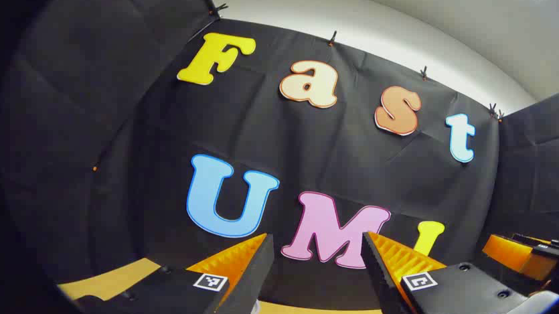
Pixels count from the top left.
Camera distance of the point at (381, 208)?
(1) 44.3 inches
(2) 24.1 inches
(2)
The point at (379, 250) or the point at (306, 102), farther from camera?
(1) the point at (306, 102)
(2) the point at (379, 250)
(1)
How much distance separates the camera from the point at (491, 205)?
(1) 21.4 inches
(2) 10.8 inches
(1)
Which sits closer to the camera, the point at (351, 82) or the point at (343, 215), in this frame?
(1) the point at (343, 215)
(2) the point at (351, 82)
(1)
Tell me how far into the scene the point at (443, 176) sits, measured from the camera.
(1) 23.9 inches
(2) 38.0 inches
(1)
